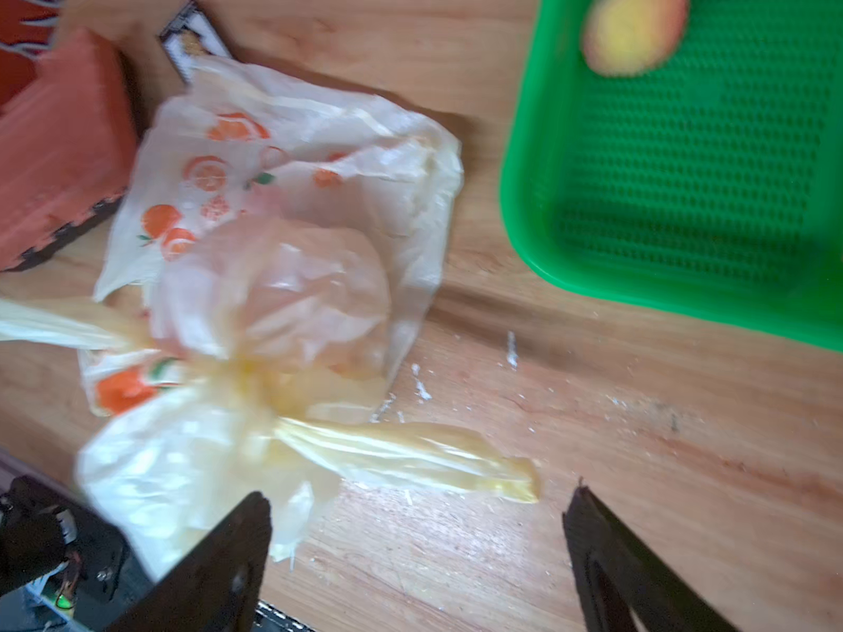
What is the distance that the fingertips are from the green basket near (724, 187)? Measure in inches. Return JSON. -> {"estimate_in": 13.3}
